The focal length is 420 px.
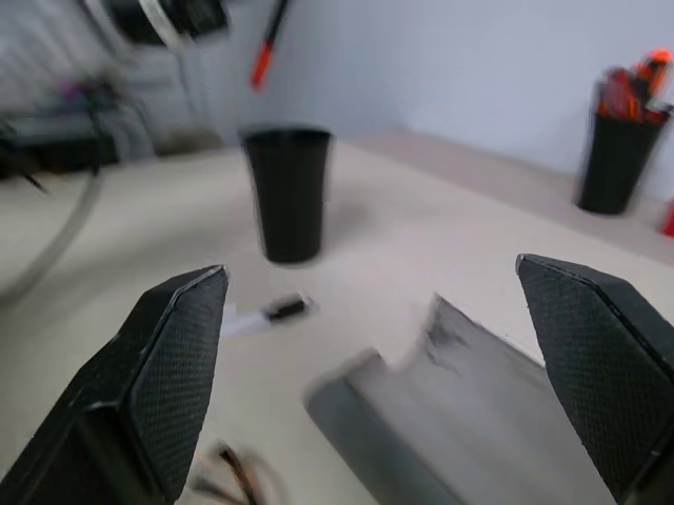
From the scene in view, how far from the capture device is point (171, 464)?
0.220 feet

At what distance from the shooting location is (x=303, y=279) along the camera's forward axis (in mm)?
378

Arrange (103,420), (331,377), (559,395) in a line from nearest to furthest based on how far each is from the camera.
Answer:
1. (103,420)
2. (559,395)
3. (331,377)

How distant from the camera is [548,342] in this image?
0.088 metres

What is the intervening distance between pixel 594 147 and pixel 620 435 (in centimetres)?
52.0

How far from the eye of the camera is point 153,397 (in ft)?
0.203

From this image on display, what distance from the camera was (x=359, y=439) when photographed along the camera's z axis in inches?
8.11

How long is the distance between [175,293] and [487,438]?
0.704 ft

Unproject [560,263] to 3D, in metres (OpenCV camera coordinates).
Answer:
(0.048, 0.002, 0.087)

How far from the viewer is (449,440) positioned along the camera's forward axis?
23.0cm

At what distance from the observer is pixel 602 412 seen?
69 millimetres

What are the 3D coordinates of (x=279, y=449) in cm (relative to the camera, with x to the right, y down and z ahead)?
(-2.9, 10.8, 22.7)

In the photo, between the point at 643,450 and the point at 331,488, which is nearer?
the point at 643,450

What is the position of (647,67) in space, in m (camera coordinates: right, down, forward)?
(0.343, -0.203, 0.452)

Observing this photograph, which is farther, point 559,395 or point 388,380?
point 388,380

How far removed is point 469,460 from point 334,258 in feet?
0.756

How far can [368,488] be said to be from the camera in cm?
20.2

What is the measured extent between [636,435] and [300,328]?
26.6 centimetres

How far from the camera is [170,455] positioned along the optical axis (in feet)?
0.218

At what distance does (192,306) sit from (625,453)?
76 millimetres

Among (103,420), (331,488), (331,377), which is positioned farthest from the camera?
(331,377)

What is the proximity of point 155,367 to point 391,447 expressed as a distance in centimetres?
16.8

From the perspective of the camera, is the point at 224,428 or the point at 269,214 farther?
the point at 269,214
